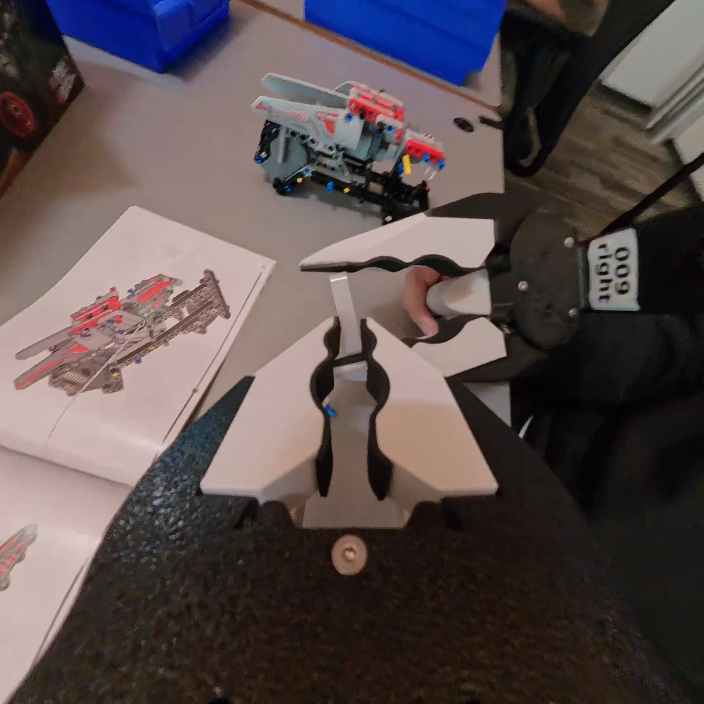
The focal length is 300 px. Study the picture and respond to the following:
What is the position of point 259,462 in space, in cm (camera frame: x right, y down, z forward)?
(-2.2, 2.6, 6.9)

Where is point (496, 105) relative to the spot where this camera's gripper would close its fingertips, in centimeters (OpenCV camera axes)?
(24.2, -39.7, 34.1)

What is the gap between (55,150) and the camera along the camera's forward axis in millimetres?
253

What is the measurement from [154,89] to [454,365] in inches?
16.43

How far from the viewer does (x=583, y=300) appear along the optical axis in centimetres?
17.4

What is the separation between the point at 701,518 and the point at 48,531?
1.202 feet

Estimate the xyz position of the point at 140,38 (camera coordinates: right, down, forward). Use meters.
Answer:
(-0.211, -0.314, 0.296)

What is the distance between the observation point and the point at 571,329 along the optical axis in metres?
0.17

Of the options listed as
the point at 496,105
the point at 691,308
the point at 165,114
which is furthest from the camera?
the point at 496,105

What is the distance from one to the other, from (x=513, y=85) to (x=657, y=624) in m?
1.19

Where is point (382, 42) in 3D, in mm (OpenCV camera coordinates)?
(48, -478, 456)

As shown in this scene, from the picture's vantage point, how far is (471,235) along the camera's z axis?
0.15 m

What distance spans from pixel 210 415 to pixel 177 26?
0.44m

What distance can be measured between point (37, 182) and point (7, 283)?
97 millimetres

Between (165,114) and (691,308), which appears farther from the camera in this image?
(165,114)

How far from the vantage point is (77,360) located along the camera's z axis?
187 mm

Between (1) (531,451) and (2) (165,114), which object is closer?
(1) (531,451)

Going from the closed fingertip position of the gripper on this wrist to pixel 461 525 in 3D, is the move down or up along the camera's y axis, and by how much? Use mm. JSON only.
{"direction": "down", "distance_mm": 49}

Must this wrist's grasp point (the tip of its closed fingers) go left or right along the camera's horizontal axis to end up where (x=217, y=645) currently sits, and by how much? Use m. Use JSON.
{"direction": "left", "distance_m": 0.018}

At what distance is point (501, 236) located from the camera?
0.16m

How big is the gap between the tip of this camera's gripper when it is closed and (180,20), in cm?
40.2

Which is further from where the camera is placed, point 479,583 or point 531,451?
point 531,451

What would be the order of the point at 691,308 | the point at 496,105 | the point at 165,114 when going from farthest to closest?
1. the point at 496,105
2. the point at 165,114
3. the point at 691,308

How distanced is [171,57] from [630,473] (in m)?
0.59

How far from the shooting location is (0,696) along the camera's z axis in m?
0.13

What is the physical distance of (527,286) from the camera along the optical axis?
0.524 ft

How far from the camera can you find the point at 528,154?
3.312 feet
